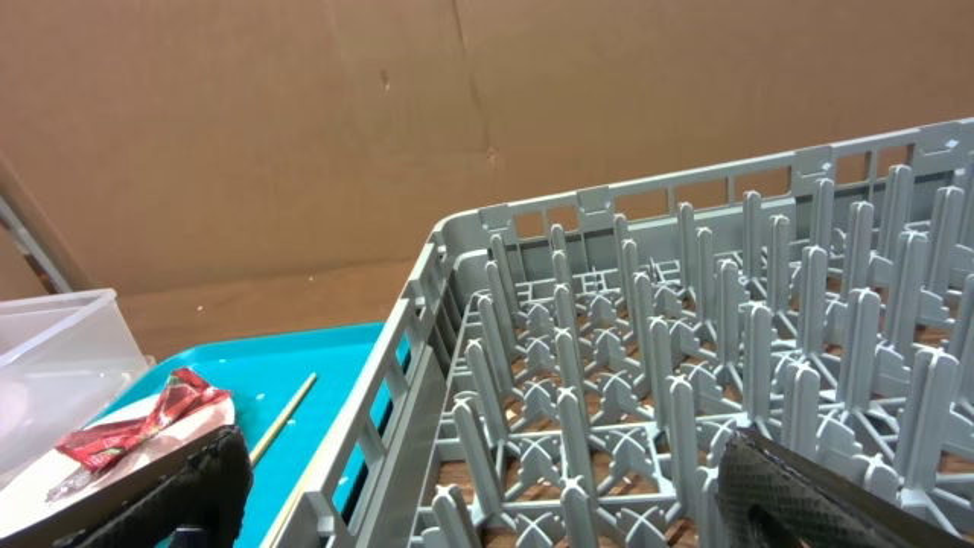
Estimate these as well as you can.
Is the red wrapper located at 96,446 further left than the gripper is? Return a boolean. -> True
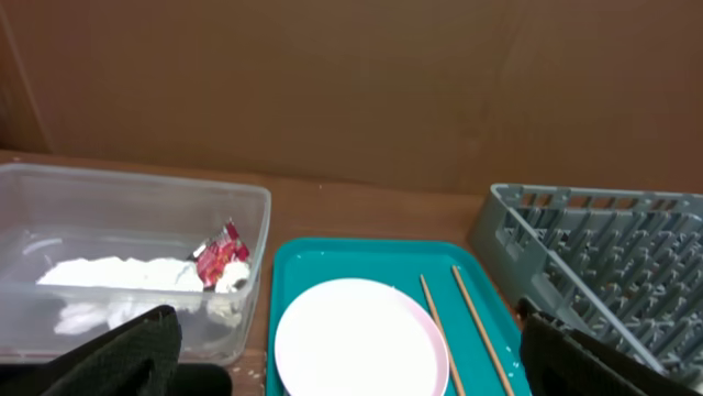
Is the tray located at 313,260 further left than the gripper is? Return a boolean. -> True
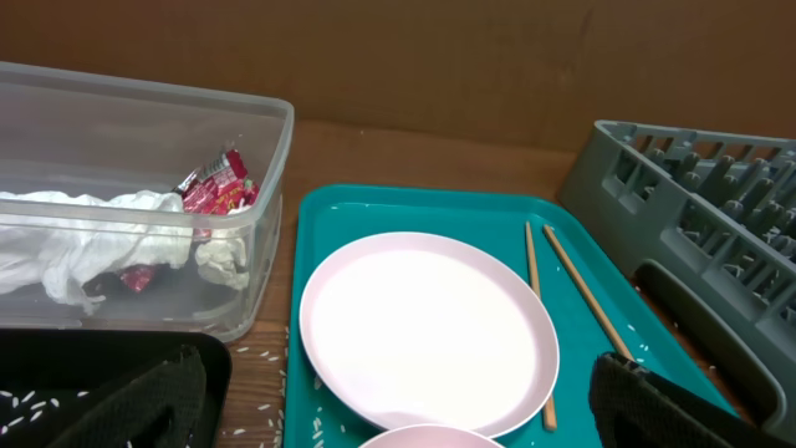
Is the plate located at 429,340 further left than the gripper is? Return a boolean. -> False
